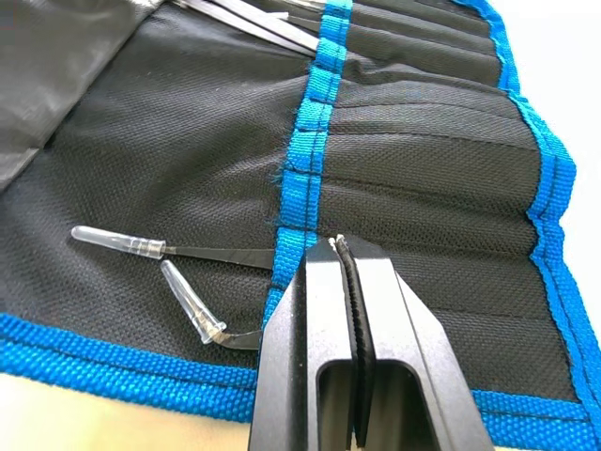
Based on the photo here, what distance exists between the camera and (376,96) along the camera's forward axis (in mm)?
139

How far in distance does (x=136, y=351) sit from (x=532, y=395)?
101 millimetres

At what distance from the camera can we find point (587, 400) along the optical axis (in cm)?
9.4

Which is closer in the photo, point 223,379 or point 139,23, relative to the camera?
point 223,379

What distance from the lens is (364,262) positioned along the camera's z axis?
0.076 m

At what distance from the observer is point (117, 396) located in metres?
0.081

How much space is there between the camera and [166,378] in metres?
0.085

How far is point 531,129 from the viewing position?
13.0 centimetres

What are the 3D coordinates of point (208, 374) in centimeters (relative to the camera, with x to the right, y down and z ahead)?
(-2.2, 3.6, 8.6)

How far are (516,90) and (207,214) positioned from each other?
145 millimetres

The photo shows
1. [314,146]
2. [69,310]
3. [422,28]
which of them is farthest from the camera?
[422,28]

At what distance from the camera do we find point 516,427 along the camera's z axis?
0.085 meters

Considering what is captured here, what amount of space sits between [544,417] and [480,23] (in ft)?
0.615

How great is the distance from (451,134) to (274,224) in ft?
0.214

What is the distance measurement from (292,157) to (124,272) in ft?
0.197

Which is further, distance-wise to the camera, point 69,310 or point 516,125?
point 516,125

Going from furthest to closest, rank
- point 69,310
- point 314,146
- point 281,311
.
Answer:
point 314,146, point 69,310, point 281,311

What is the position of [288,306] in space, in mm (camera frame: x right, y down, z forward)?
(-2, 16, 69)

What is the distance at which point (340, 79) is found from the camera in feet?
0.476

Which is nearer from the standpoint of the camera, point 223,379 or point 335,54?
point 223,379

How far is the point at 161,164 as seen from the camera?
0.115 metres

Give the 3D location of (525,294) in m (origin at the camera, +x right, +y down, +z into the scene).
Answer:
(0.067, 0.021, 0.108)

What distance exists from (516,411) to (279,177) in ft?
0.292
